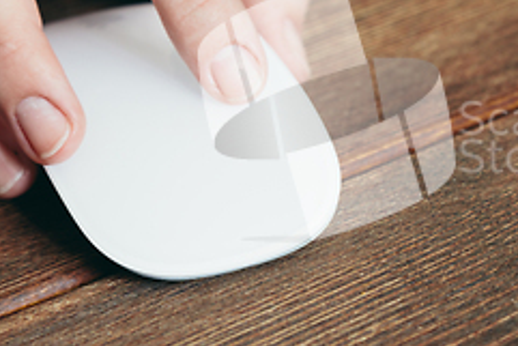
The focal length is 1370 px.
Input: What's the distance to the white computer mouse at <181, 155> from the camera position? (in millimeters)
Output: ~297 millimeters
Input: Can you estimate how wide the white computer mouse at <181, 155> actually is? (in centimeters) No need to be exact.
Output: ~6 centimeters
